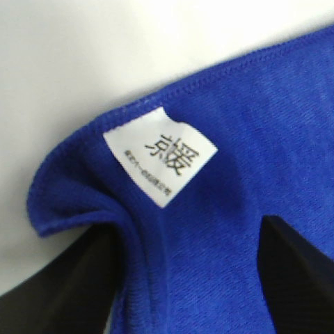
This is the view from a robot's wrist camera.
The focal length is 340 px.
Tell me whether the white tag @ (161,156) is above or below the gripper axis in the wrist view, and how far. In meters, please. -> 0.029 up
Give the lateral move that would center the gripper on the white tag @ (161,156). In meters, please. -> 0.009 to the left
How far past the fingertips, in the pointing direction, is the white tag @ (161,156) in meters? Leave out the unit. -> 0.009
